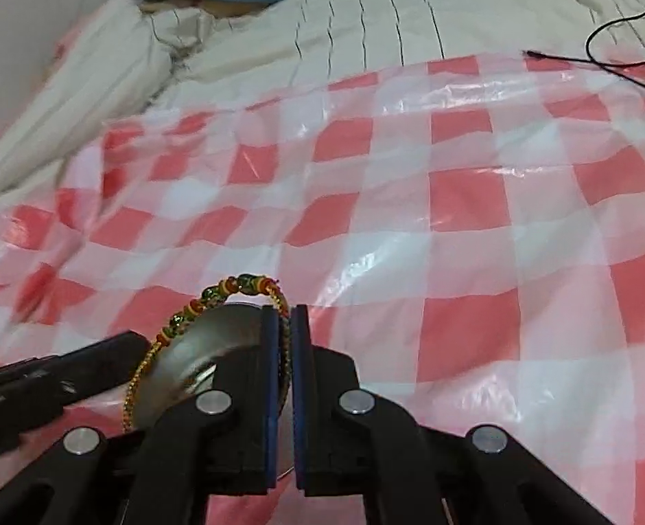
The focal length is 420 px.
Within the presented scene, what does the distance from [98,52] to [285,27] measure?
1.112ft

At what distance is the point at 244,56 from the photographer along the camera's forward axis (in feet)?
2.11

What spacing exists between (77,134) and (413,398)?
2.066 ft

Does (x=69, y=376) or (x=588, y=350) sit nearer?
(x=69, y=376)

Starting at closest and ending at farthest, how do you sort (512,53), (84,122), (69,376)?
1. (69,376)
2. (512,53)
3. (84,122)

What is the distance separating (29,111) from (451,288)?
682 millimetres

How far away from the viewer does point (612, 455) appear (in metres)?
0.13

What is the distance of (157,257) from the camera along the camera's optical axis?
1.145ft

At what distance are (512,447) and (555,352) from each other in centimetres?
13.4

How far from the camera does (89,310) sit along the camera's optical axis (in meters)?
0.31

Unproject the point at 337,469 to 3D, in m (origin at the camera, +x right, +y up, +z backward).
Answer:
(0.003, -0.038, -0.070)

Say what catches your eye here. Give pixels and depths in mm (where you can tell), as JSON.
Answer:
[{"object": "checked cloth", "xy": [489, 203], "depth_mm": 276}, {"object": "beaded bracelet", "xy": [215, 291]}, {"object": "steel bowl", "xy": [208, 348]}]

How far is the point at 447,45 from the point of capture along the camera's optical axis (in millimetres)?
471

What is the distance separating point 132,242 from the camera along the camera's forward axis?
0.38 m

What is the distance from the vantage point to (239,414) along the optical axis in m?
0.08

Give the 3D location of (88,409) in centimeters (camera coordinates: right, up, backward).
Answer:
(-15.0, -10.1, -23.5)

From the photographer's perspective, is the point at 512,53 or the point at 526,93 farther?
the point at 512,53

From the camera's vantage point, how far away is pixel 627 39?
1.220 ft
